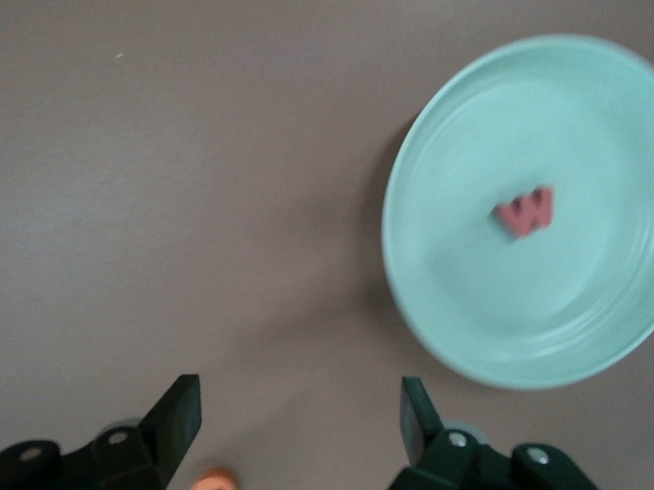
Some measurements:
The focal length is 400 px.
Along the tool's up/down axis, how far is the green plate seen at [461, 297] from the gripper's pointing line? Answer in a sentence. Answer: The green plate is 19 millimeters up.
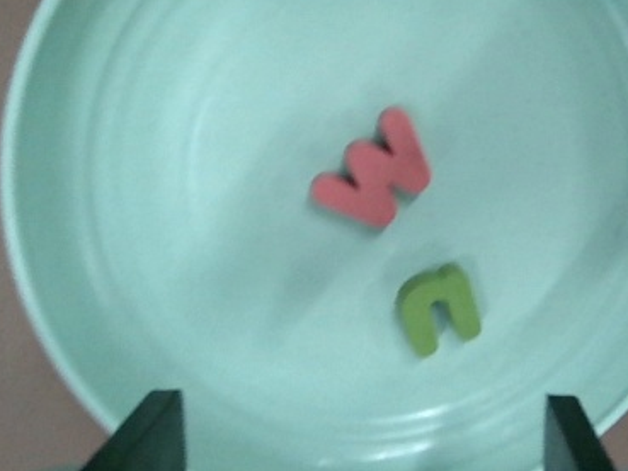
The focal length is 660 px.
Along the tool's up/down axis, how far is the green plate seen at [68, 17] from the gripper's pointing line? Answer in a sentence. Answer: The green plate is 98 millimeters up.
